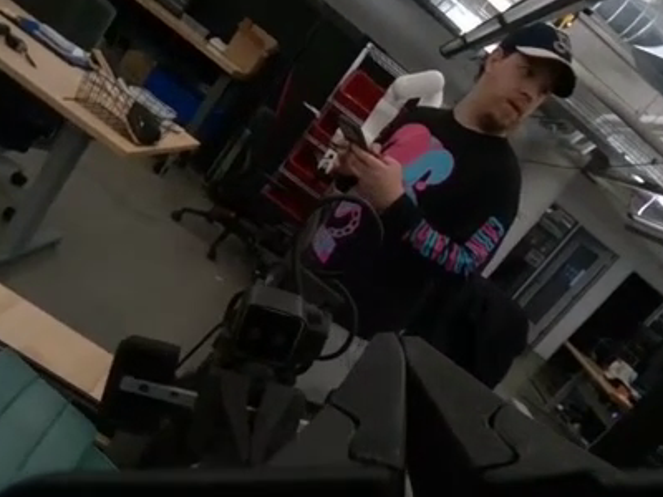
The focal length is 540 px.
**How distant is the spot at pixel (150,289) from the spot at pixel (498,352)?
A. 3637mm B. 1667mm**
B.

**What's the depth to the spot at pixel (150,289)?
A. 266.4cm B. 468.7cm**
A.

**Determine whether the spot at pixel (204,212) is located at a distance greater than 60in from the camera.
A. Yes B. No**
A.

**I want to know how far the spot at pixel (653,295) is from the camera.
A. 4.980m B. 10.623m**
A.

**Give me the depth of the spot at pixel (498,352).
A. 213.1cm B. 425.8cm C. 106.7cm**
A.

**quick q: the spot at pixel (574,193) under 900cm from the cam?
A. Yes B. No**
A.

